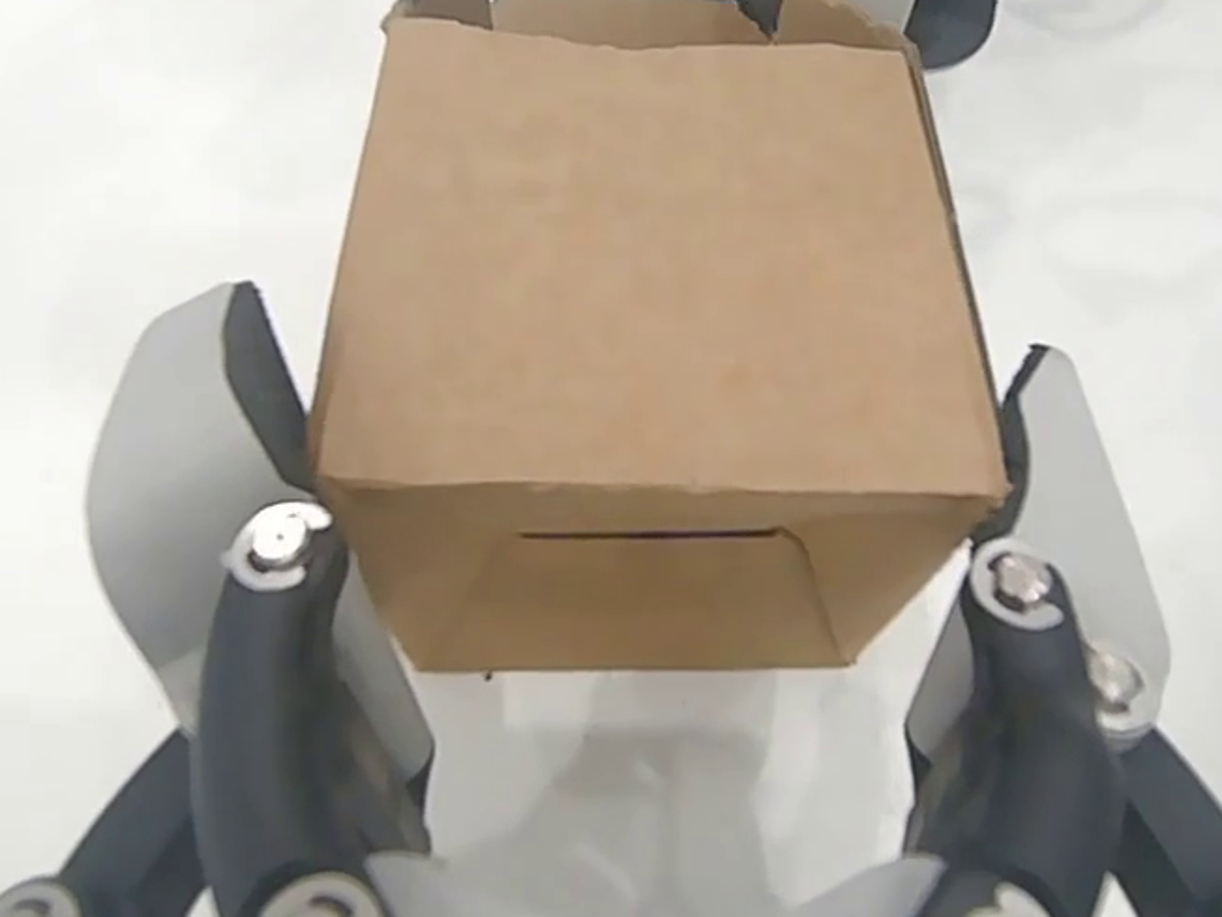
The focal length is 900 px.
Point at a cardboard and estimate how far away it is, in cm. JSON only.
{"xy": [656, 392], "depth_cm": 10.1}
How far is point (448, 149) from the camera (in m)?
0.119
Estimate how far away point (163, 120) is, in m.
0.227
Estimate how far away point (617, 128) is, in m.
0.123
